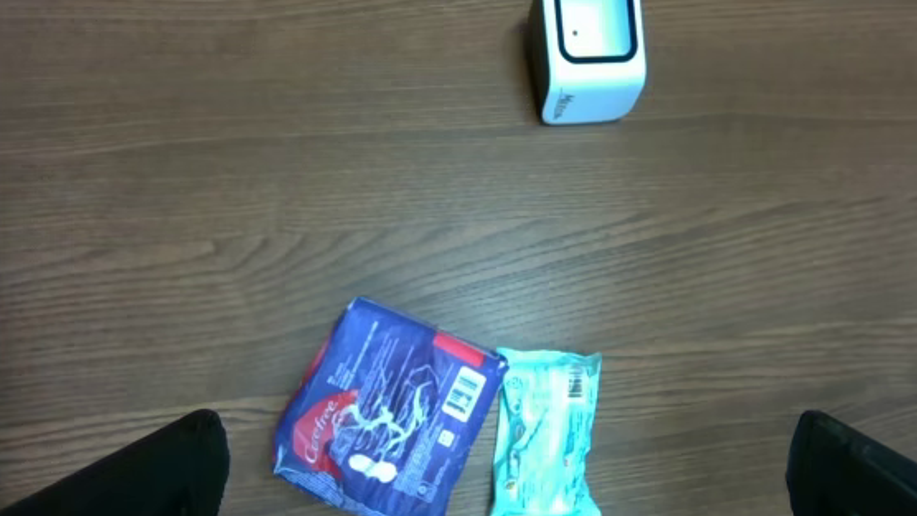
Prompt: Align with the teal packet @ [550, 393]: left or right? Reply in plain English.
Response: Relative to the end effector, the teal packet @ [550, 393] falls on the right.

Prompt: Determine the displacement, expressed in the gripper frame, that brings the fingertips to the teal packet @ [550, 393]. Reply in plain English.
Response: The hand-frame displacement from the fingertips to the teal packet @ [550, 393] is 3.8 centimetres to the right, 19.9 centimetres down and 24.3 centimetres forward.

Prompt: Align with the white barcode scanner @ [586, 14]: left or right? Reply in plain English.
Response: Relative to the end effector, the white barcode scanner @ [586, 14] falls on the right.

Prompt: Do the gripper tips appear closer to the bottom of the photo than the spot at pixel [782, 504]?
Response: No.

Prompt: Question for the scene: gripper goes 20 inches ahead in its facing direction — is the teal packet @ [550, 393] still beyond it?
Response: no

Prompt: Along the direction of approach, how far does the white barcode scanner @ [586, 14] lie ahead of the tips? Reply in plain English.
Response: For the fingertips to be even with the white barcode scanner @ [586, 14], the arm must advance 42.1 centimetres.

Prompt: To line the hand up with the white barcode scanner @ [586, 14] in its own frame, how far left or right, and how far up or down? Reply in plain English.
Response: In gripper coordinates, pointing the fingers straight at the white barcode scanner @ [586, 14] calls for a shift of 7.3 centimetres to the right and 5.5 centimetres up.

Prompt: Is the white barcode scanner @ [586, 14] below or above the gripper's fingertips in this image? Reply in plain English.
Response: The white barcode scanner @ [586, 14] appears above the gripper's fingertips in the image.

